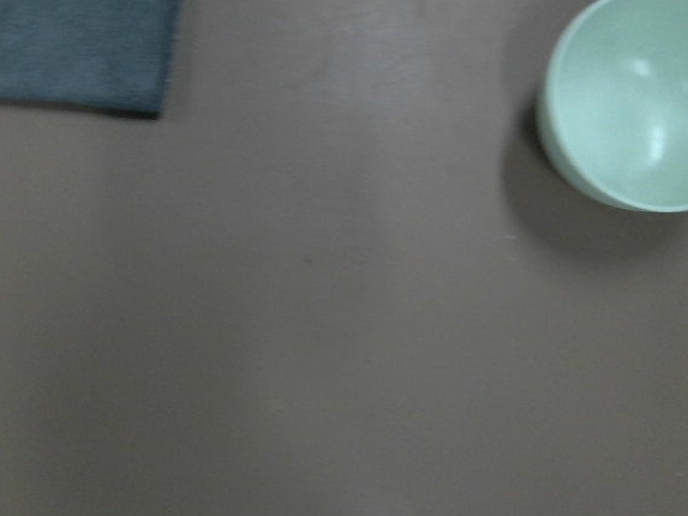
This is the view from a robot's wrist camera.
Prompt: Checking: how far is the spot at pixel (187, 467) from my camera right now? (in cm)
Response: About 33.3 cm.

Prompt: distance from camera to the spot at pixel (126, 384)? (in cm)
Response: About 33.5 cm.

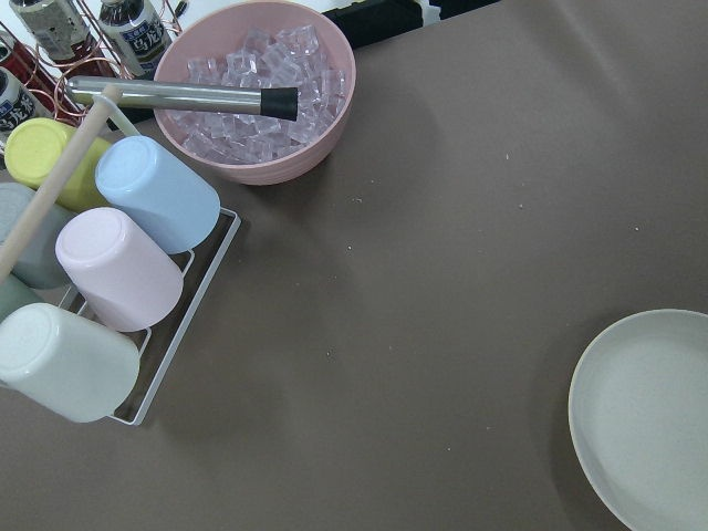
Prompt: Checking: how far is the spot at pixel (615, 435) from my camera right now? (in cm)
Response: About 44.0 cm.

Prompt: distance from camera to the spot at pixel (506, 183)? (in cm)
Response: About 53.2 cm.

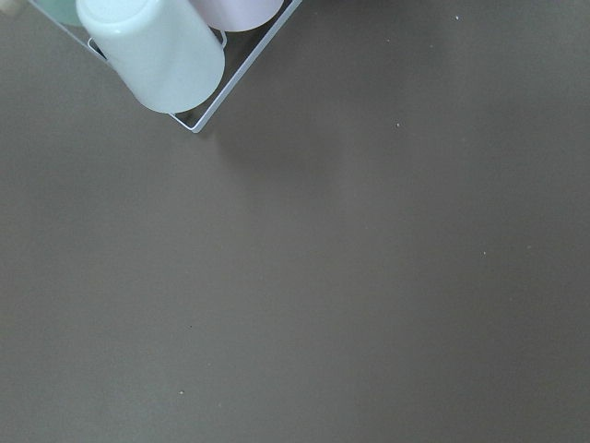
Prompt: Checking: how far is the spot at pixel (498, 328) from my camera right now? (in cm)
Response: About 37.8 cm.

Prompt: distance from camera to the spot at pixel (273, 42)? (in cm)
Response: About 39.1 cm.

